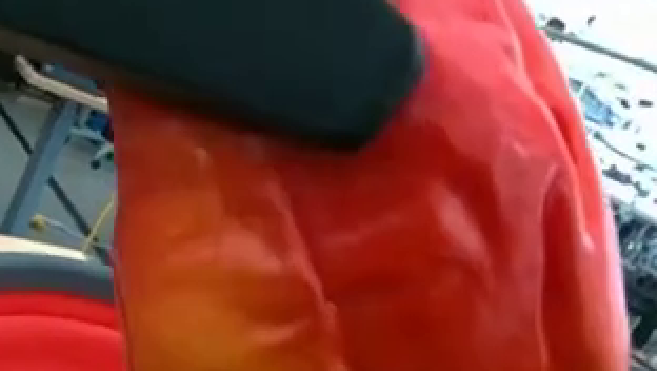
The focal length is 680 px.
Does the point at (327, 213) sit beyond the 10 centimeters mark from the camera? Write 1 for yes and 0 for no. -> 0
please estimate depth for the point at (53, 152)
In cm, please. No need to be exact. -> 258 centimeters
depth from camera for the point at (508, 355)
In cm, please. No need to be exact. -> 6 centimeters
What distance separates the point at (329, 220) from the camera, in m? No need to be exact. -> 0.07 meters
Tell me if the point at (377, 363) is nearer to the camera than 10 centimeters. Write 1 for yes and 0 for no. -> 1
